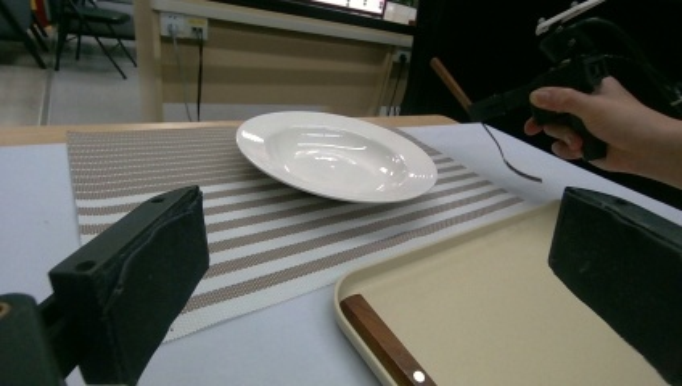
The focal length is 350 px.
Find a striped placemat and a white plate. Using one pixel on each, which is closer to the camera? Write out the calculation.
Striped placemat: at (291, 237), depth ≈ 28.1 cm
White plate: at (332, 155), depth ≈ 42.2 cm
Depths: 28.1 < 42.2
Closer to the camera: striped placemat
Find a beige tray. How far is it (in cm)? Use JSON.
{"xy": [476, 307], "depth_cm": 25.0}
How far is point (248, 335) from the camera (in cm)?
19.7
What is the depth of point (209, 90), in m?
1.51
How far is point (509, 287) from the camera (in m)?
0.28
